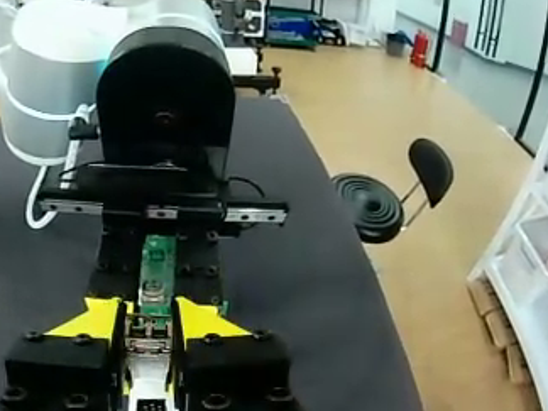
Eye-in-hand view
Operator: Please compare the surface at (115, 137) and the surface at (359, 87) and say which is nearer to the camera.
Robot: surface at (115, 137)
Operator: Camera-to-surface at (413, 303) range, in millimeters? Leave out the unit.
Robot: 1381
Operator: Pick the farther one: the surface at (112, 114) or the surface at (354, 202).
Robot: surface at (354, 202)
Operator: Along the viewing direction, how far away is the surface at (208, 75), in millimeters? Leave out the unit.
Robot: 162
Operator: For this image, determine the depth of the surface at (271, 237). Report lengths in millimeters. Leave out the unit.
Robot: 481
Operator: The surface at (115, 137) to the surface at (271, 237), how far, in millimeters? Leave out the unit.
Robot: 327
